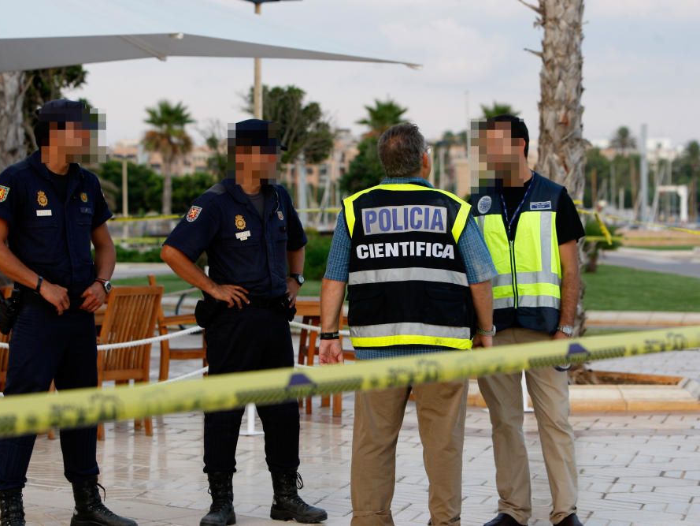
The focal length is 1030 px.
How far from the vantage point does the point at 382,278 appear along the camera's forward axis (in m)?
4.13

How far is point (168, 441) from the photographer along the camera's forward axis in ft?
23.4

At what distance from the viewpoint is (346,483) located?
5895mm

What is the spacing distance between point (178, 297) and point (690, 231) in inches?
393

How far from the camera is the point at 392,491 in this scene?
14.0 feet

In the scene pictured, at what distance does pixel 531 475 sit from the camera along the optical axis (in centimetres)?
611

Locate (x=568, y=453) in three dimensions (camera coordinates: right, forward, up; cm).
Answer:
(101, 477, -88)

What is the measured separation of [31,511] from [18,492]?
671 millimetres

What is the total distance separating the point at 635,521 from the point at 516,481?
71 centimetres

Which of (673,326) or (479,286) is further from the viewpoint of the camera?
(673,326)

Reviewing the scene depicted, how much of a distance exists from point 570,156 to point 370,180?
145 ft

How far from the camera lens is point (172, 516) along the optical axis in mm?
5107

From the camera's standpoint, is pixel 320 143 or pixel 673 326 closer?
pixel 673 326

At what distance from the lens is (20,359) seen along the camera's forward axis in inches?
180

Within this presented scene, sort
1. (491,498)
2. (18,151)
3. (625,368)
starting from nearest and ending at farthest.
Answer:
(491,498) → (625,368) → (18,151)

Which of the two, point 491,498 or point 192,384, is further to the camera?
point 491,498

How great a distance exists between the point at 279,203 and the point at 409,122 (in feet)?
3.47

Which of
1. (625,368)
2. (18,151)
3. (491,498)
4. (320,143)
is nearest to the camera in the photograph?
(491,498)

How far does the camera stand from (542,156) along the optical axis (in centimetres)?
900

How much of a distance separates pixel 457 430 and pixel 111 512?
1787 millimetres

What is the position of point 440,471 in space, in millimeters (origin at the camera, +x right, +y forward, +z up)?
(369, 4188, -849)

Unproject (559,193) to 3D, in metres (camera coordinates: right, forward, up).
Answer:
(0.98, 4.80, 0.32)

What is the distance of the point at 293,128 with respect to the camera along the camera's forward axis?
3632 cm
